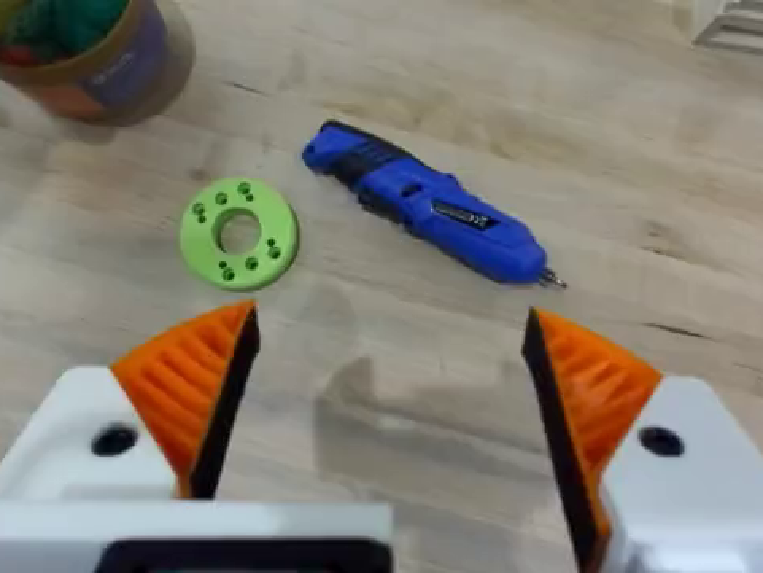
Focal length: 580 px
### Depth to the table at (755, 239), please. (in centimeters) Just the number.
40.6

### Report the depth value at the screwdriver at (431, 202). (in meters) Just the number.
0.369

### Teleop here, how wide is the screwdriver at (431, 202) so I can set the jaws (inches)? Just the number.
1.8

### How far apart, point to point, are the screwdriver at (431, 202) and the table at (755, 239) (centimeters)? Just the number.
23.4

